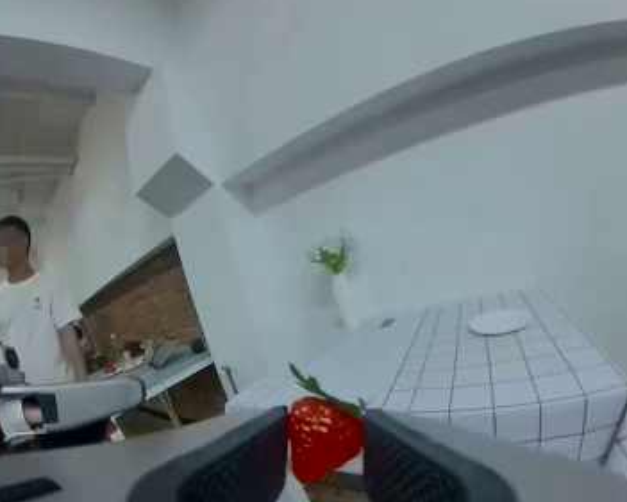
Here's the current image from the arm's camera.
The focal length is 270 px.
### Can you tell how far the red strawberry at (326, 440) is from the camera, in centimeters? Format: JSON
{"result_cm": 9.4}

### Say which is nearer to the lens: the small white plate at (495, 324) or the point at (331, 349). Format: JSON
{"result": "small white plate at (495, 324)"}

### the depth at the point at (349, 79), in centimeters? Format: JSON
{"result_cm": 79.2}

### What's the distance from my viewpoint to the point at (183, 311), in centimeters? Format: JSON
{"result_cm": 164.8}

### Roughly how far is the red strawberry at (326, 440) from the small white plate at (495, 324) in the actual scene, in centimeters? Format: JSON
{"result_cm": 66.1}

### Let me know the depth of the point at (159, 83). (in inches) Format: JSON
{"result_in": 40.5}

